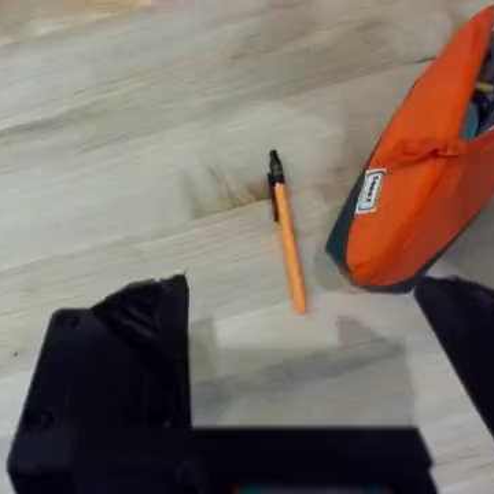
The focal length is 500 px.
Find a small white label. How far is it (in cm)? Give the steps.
Position in the image: (367, 205)
Edge pixels: (365, 212), (375, 169)
Apparent span = √((375 − 365)² + (212 − 169)²) = 44 px
True span ≈ 3.6 cm
Distance from the camera = focal length × true span ÷ apparent span = 500 × 3.6 ÷ 44 = 40.9 cm
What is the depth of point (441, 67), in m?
0.372
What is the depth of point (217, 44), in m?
0.481
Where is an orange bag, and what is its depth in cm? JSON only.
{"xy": [434, 173], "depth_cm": 33.8}
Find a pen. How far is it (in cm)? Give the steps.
Position in the image: (275, 166)
Edge pixels: (270, 151), (300, 313)
Apparent span = √((300 − 270)² + (313 − 151)²) = 165 px
True span ≈ 14.4 cm
Distance from the camera = focal length × true span ÷ apparent span = 500 × 14.4 ÷ 165 = 43.6 cm
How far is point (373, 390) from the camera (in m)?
0.394
